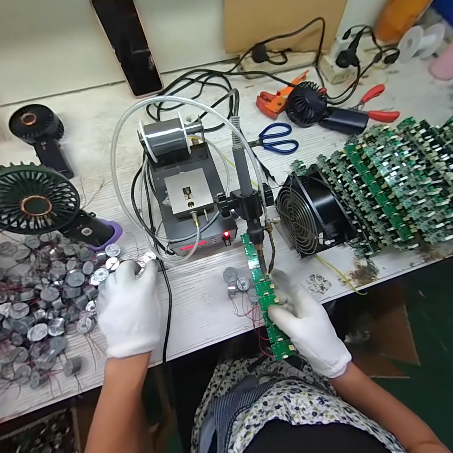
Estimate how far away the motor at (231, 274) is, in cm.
34.9
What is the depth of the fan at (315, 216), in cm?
32.1
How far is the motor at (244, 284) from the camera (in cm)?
34.4
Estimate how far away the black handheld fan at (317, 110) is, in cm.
45.1
